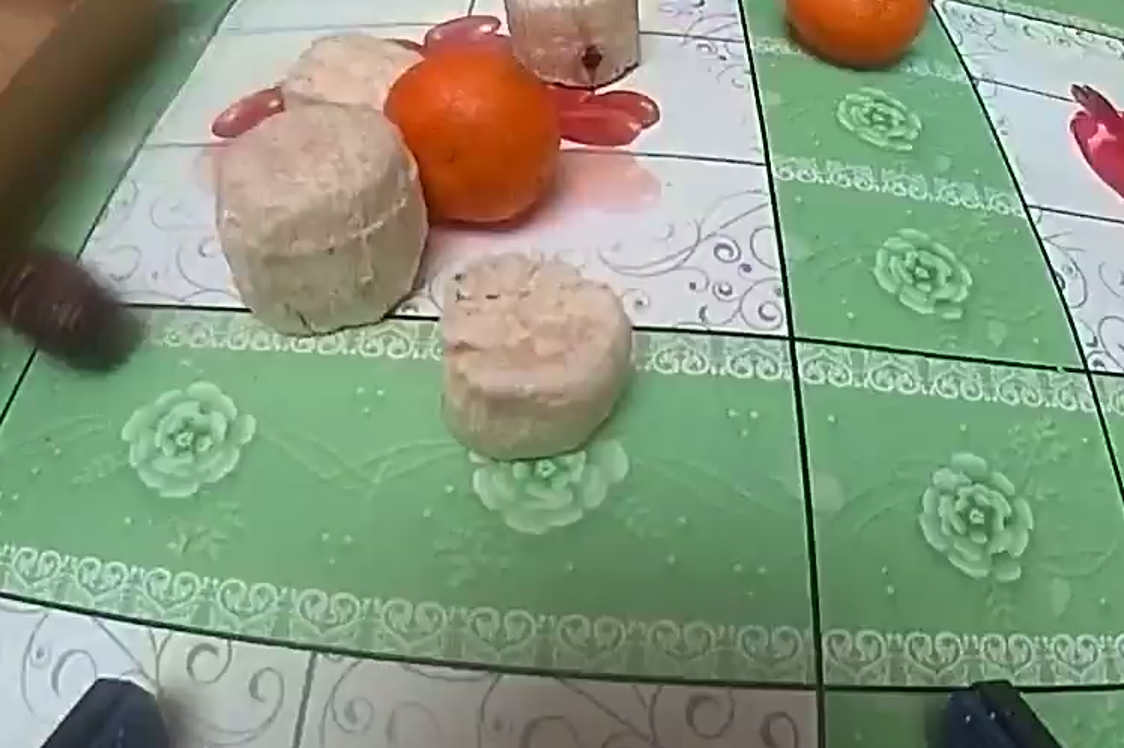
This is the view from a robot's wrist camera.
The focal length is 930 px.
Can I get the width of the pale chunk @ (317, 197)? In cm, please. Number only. 3.2
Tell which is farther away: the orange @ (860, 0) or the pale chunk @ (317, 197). orange
